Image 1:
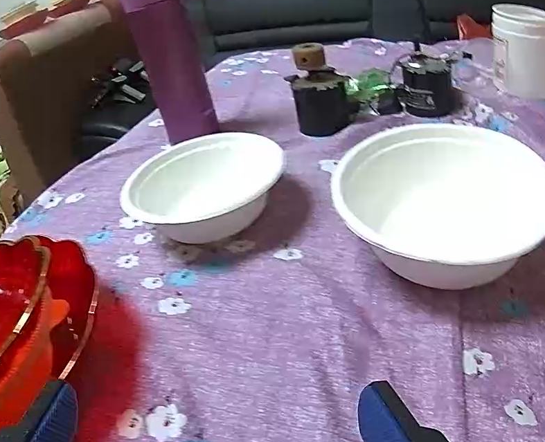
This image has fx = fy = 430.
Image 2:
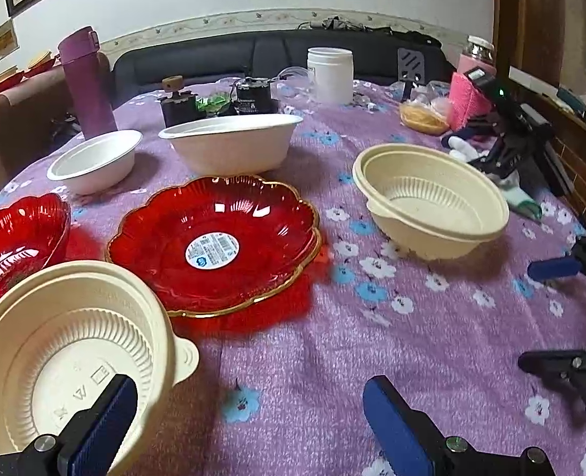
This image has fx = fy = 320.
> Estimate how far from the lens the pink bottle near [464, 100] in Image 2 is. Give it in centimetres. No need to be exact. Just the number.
44
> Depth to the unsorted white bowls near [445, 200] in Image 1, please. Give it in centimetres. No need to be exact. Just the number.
31
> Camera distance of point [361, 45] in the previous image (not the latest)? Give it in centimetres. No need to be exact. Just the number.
68
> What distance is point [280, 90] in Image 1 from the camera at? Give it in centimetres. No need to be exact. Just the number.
57
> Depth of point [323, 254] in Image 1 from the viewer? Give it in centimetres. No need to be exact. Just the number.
29
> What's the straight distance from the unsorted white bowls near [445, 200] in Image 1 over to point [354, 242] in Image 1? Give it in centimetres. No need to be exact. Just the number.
8
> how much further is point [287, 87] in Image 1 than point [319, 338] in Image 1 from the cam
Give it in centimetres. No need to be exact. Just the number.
34
